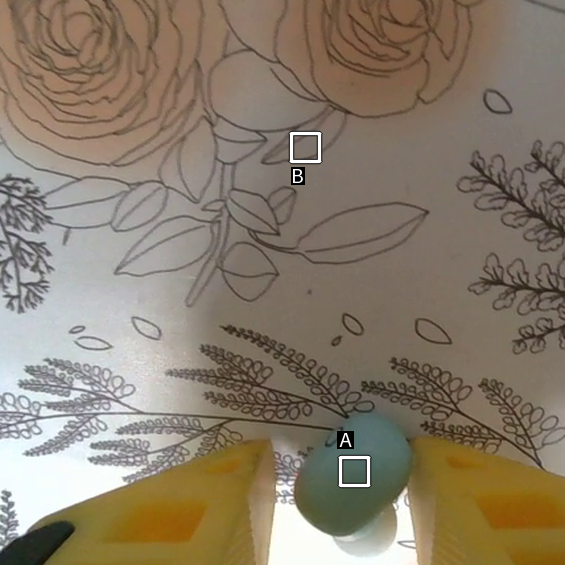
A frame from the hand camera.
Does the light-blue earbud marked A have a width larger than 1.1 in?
no
